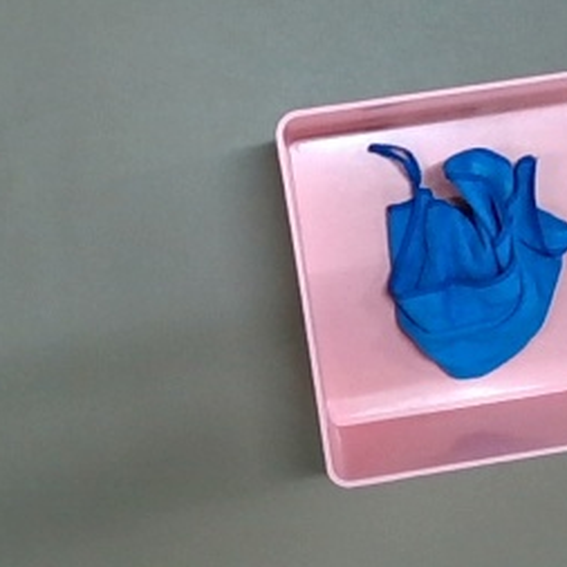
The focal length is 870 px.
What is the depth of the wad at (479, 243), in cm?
63.7
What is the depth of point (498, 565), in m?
0.675
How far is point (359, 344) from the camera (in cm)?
64.9
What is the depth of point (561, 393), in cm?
65.4
